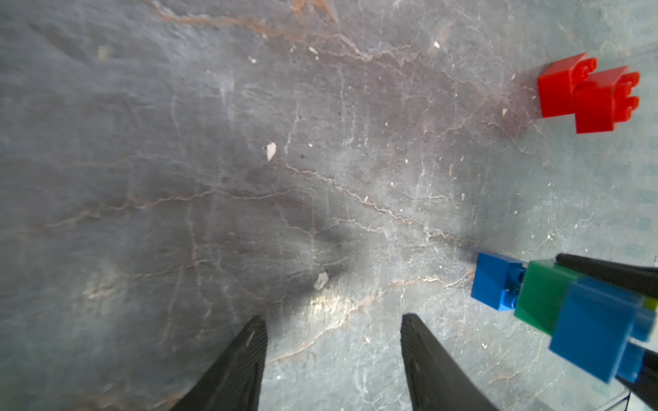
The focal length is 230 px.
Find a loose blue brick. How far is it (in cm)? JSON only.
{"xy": [497, 281], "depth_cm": 15.7}
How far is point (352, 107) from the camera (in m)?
0.106
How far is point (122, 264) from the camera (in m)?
0.074
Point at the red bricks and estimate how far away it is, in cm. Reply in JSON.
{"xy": [587, 92], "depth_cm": 16.1}
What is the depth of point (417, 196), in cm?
13.2
